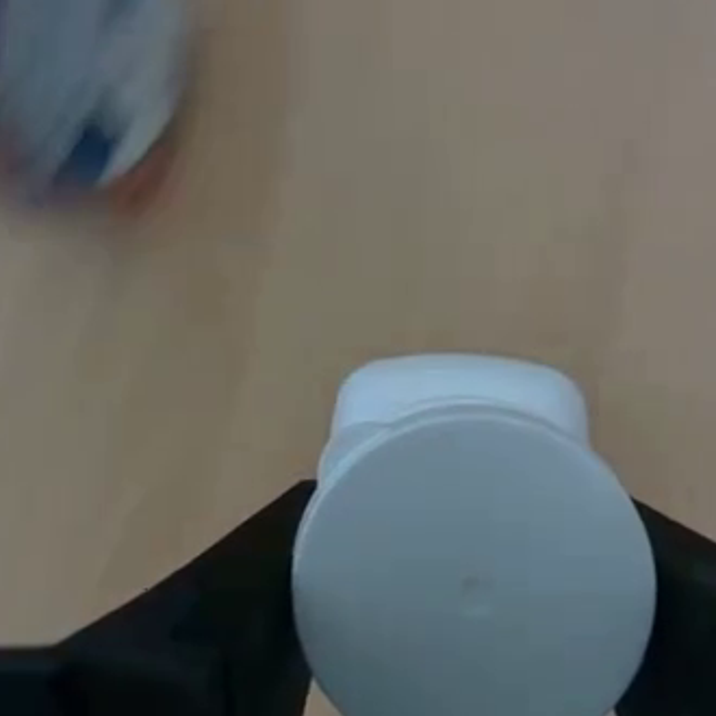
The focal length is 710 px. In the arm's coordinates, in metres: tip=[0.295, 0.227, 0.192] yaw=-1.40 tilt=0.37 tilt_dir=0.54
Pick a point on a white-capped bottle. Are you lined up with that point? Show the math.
White-capped bottle: at (471, 563)
Spot straight below the gripper: (460, 519)
Gap right in the image ~ 0.003 m
Gap up in the image ~ 0.001 m
Image right, in the arm's axes = (cos(yaw), sin(yaw)) = (cos(-1.40), sin(-1.40)) = (0.170, -0.985)
Image up, in the arm's axes = (-sin(yaw), cos(yaw)) = (0.985, 0.170)
Move = gap right * image right + gap up * image up = 0.003 * (0.170, -0.985) + 0.001 * (0.985, 0.170) = (0.001, -0.003) m
Target = tip + move = (0.295, 0.227) + (0.001, -0.003) = (0.296, 0.224) m
Distance to move = sqrt(0.001**2 + (-0.003)**2) = 0.003 m
Lined up (within 0.02 m)? 0.003 < 0.02, so yes
